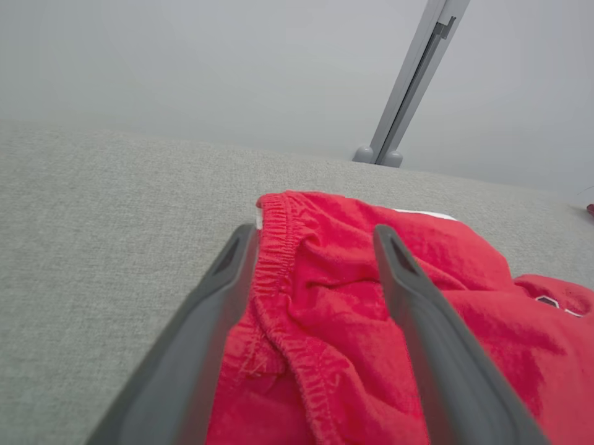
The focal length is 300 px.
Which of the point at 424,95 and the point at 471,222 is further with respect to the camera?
the point at 424,95

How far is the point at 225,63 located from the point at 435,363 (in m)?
0.560

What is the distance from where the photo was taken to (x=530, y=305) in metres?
0.147

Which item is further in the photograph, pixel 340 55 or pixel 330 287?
pixel 340 55

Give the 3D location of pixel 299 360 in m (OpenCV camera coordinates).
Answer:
(0.001, 0.059, 0.131)

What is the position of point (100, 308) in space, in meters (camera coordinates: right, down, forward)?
(-0.103, 0.045, 0.167)

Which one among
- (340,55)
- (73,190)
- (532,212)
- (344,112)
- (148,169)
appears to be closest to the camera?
(73,190)

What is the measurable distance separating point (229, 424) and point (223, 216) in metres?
0.137

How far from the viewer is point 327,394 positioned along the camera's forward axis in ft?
0.408

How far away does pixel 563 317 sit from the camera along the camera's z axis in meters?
0.147

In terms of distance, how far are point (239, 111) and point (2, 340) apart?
0.498 metres

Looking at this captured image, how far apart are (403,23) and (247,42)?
257 millimetres

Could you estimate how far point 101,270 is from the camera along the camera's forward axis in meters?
0.183

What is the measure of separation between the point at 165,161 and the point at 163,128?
36.2 cm

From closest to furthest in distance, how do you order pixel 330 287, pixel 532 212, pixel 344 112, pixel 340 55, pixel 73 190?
1. pixel 330 287
2. pixel 73 190
3. pixel 532 212
4. pixel 340 55
5. pixel 344 112

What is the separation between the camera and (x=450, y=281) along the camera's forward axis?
0.160m

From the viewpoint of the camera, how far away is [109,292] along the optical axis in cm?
17.4

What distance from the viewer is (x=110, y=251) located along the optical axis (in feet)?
0.635

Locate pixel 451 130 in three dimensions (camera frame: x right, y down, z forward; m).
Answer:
(0.326, -0.195, 0.609)

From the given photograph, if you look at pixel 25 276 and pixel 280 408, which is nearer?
pixel 280 408

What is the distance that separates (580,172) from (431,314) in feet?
3.085

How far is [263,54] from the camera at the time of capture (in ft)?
1.638

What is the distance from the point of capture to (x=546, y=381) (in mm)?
123
